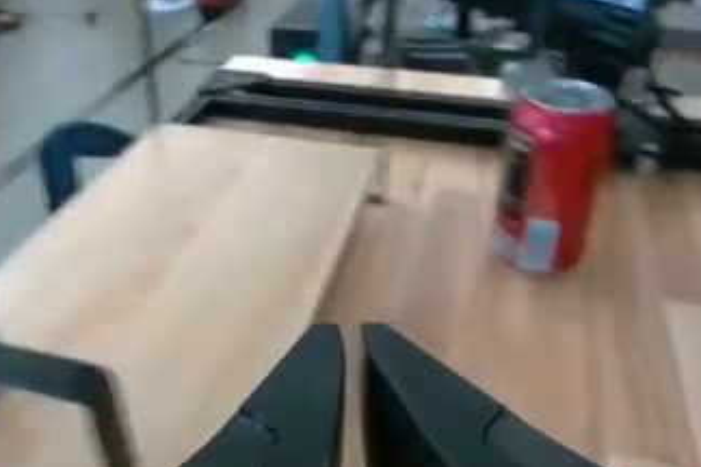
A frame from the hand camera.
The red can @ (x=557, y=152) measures six centimetres across.
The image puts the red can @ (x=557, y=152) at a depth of forty-three centimetres.
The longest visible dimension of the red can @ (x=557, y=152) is thirteen centimetres.
